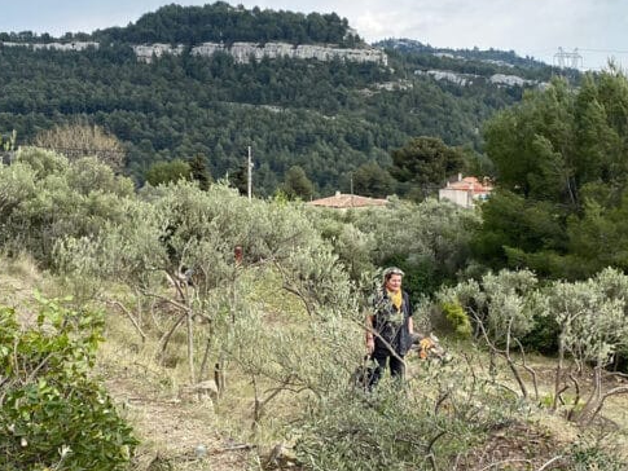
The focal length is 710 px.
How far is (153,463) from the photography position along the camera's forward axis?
390 centimetres

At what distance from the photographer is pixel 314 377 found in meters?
4.52

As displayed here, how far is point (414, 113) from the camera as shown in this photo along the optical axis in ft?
237

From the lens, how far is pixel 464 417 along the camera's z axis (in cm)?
362

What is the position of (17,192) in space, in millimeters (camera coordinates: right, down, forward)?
(-5502, -791, 13172)

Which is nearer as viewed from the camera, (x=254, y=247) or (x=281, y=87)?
(x=254, y=247)

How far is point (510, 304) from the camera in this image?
38.4 ft

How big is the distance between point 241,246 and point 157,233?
5.24 ft

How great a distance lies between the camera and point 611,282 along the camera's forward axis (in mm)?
12915

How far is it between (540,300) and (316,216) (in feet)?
29.3

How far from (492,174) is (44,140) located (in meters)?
34.4

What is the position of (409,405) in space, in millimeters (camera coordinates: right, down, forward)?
(510, 913, 3790)

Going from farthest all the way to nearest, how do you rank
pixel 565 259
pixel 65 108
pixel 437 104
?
pixel 437 104 → pixel 65 108 → pixel 565 259

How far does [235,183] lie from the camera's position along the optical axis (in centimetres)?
4260

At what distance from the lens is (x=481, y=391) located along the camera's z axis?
412 cm

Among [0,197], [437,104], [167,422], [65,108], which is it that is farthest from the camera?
[437,104]

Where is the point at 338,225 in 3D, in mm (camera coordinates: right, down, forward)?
(635, -235, 18970)

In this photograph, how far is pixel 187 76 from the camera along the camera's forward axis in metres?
76.7

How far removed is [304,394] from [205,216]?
6.19 meters

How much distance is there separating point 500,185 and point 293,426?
14330mm

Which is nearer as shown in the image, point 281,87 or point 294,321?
point 294,321

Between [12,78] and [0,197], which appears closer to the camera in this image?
[0,197]

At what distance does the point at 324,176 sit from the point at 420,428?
53236 millimetres
